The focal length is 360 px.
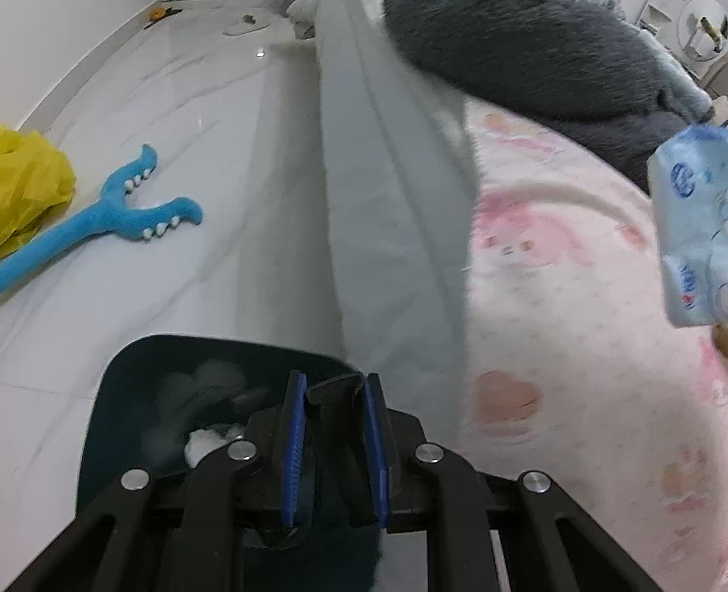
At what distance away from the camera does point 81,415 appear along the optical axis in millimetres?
413

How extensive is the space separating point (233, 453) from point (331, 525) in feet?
1.375

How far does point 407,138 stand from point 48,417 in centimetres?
64.7

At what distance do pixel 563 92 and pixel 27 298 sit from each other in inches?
33.21

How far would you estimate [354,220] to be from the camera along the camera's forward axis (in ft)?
1.124

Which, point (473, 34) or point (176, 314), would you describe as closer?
point (473, 34)

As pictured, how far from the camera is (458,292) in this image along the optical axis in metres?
0.188

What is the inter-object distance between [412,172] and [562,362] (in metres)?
0.176

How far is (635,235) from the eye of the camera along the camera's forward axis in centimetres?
18.3

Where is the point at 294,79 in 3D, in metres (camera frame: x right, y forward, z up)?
(-0.215, 1.008, 0.711)

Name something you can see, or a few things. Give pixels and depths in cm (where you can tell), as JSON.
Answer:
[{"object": "blue plush toy", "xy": [91, 220], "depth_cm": 53.7}, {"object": "dark teal trash bin", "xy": [144, 408], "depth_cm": 28.2}, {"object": "yellow plastic bag", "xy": [4, 192]}]

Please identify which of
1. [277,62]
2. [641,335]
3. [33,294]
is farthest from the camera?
[277,62]

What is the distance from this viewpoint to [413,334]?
0.227m

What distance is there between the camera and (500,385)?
150 mm

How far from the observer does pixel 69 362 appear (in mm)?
445

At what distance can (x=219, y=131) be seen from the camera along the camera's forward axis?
799 mm

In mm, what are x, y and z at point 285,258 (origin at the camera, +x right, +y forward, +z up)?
(-144, 651, 70)

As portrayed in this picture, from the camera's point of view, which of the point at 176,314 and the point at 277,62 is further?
the point at 277,62
